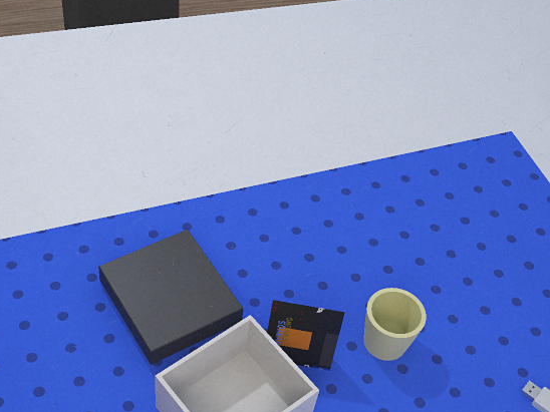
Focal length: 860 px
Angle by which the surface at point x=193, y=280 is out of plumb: 90 degrees
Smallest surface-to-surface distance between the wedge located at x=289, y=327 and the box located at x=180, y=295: 0.03 m
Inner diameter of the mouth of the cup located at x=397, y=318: 0.04 m
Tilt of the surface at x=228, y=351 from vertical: 0 degrees
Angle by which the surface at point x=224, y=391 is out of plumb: 90 degrees
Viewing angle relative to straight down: 40 degrees
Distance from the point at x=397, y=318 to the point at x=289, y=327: 0.10 m
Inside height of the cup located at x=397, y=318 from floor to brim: 0.04 m
